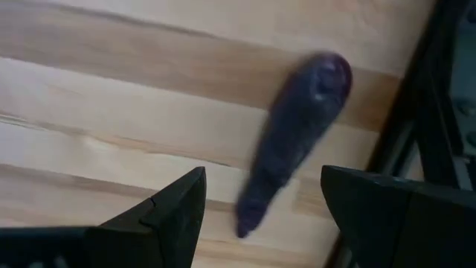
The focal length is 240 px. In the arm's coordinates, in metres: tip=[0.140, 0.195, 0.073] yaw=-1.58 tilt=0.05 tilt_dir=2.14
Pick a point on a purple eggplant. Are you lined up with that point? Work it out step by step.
Purple eggplant: at (298, 134)
Where the gripper would land: (261, 117)
Offset right in the image ≈ 0.025 m
Offset up in the image ≈ -0.005 m
Image right, in the arm's axes = (cos(yaw), sin(yaw)) = (cos(-1.58), sin(-1.58)) = (-0.009, -1.000)
Image up, in the arm's axes = (-sin(yaw), cos(yaw)) = (1.000, -0.009)
Move = offset right · image right + offset up · image up = 0.025 · (-0.009, -1.000) + (-0.005) · (1.000, -0.009) = (-0.005, -0.025) m
Goal = tip + move = (0.140, 0.195) + (-0.005, -0.025) = (0.135, 0.170) m
Length of the move = √((-0.005)² + (-0.025)²) = 0.025 m
Lined up (within 0.02 m)? 0.025 ≥ 0.02, so no
